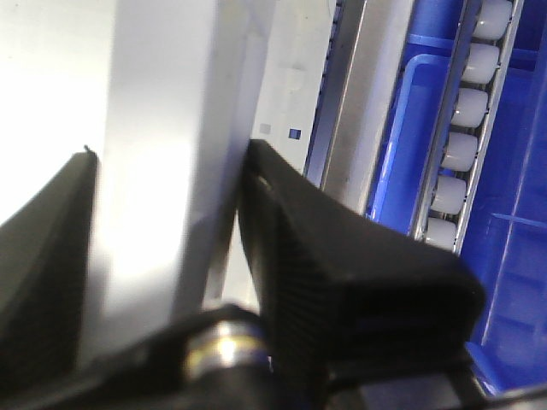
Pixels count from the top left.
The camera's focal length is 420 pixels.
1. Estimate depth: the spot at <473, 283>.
0.061 metres
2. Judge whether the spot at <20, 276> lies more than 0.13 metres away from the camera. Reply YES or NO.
NO
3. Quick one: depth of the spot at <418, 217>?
0.335 metres
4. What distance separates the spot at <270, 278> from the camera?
0.093 metres
